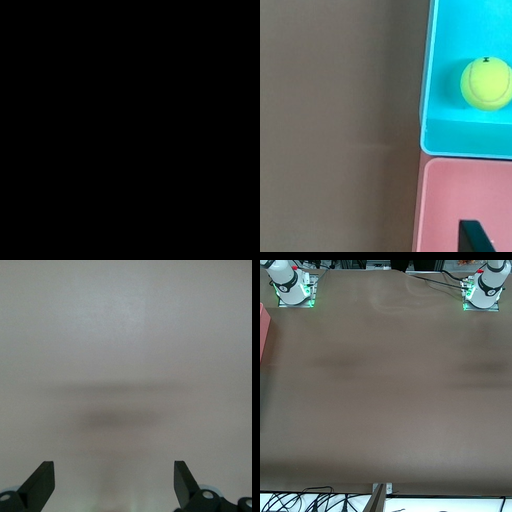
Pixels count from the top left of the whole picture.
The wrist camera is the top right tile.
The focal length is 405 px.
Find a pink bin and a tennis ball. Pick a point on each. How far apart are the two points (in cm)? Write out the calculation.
Pink bin: pixel (435, 248), depth ≈ 57.8 cm
Tennis ball: pixel (488, 84), depth ≈ 46.7 cm
Gap in the image plane ≈ 24.0 cm
Depth gap = 57.8 − 46.7 = 11.1 cm
Straight-line distance = √(gap in the image plane² + depth gap²) = √(24.0² + 11.1²) = 26.4 cm
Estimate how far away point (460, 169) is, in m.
0.551
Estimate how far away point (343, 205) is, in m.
0.563
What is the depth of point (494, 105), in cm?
47.4
